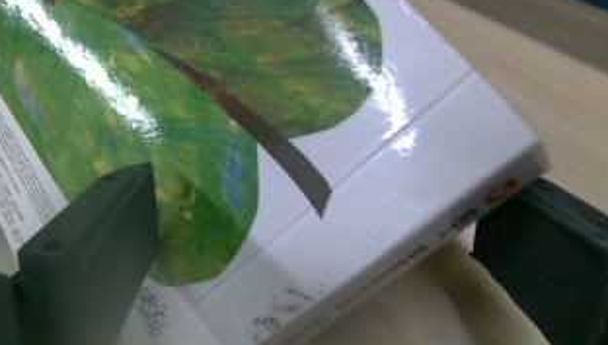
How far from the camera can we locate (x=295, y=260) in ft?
0.280

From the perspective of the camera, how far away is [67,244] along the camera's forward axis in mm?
63

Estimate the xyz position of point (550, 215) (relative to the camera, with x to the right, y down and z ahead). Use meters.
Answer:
(0.042, 0.007, 0.075)

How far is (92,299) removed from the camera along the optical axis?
67 mm

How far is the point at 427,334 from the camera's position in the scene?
0.115m

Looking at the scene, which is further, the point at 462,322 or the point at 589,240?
the point at 462,322

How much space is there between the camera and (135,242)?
8.4cm

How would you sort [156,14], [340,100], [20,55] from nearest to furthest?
1. [340,100]
2. [156,14]
3. [20,55]

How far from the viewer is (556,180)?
0.127 meters

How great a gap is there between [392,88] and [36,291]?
71 mm

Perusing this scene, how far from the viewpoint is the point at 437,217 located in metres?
0.078

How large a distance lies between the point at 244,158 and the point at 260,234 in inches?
0.66

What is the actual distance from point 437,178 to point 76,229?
0.063m

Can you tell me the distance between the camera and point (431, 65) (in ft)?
0.269

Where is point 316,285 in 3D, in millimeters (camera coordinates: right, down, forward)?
(2, 22, 84)

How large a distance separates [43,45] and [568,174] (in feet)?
0.546

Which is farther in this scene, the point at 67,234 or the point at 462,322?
the point at 462,322

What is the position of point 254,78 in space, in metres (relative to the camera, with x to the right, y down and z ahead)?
(-0.011, -0.021, 0.094)

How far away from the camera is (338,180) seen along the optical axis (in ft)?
0.276

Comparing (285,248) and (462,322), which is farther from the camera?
(462,322)

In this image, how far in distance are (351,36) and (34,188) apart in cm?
10.5

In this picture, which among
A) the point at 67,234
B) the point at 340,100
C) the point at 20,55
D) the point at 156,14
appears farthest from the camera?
the point at 20,55
